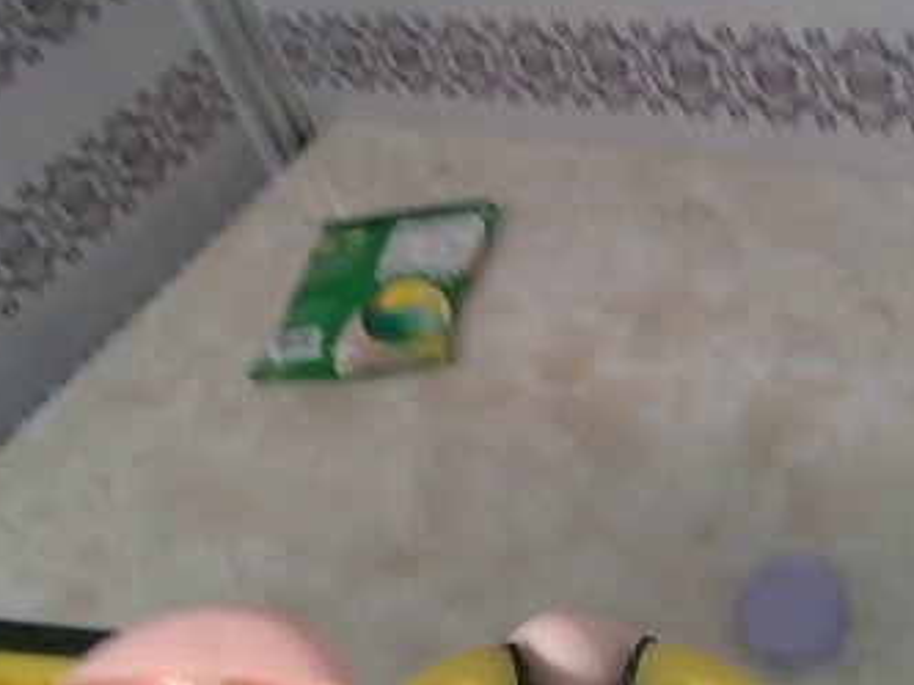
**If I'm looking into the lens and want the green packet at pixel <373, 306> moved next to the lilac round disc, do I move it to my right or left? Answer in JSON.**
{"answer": "left"}

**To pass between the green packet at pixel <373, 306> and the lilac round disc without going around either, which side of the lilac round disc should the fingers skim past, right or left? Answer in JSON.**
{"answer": "left"}

